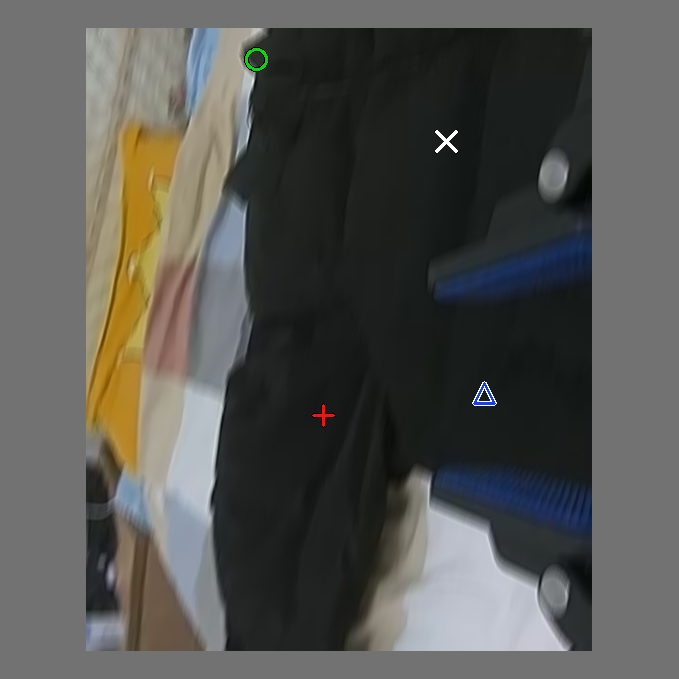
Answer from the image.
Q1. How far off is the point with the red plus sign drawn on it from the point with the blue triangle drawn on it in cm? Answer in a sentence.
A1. The estimated distance from the point with the red plus sign drawn on it to the point with the blue triangle drawn on it is 16.2 cm.

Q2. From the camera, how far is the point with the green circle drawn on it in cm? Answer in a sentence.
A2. The point with the green circle drawn on it lies at roughly 61.0 cm from the camera.

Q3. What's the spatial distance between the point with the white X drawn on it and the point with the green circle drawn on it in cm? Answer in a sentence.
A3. Measured point to point, the point with the white X drawn on it and the point with the green circle drawn on it are 35.6 cm apart.

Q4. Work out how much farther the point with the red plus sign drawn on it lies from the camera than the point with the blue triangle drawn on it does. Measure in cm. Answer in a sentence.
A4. Relative to the point with the blue triangle drawn on it, the point with the red plus sign drawn on it is further back by 12.7 cm.

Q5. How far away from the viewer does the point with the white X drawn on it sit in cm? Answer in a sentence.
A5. The camera sees the point with the white X drawn on it at a depth of 36.3 cm.

